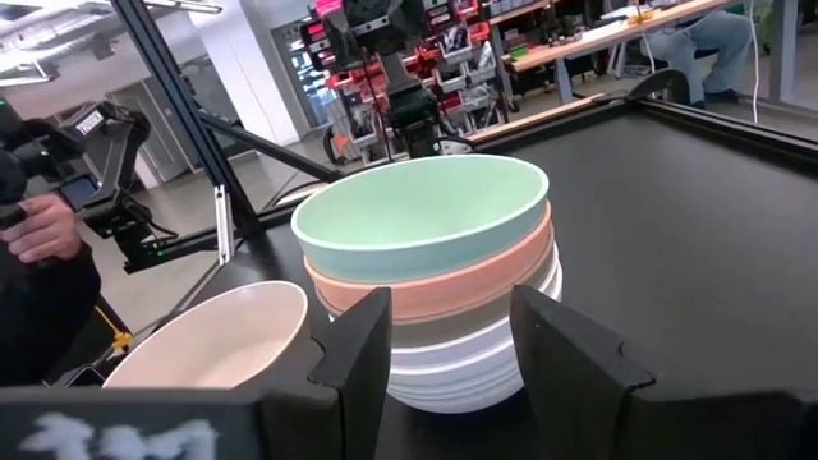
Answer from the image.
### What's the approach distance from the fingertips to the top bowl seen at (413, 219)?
About 21.6 centimeters, forward only.

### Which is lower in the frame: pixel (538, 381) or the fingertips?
Pixel (538, 381) is lower in the frame.

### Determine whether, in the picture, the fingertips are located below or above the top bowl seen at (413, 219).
The fingertips appear below the top bowl seen at (413, 219) in the picture.

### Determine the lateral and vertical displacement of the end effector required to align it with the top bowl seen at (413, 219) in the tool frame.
Shift 0.9 centimeters to the left and 5.1 centimeters down.

